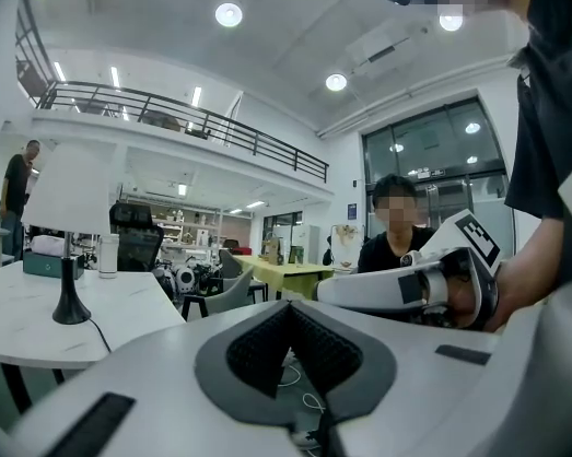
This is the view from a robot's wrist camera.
camera range to the surface at column 386, row 170 ... 3.85 metres
the surface at column 293, row 81 distance from viewpoint ... 3.59 metres
distance the surface at column 292, row 133 to the surface at column 293, row 81 ... 1.50 metres
the surface at column 236, row 270 camera distance ... 1.67 metres
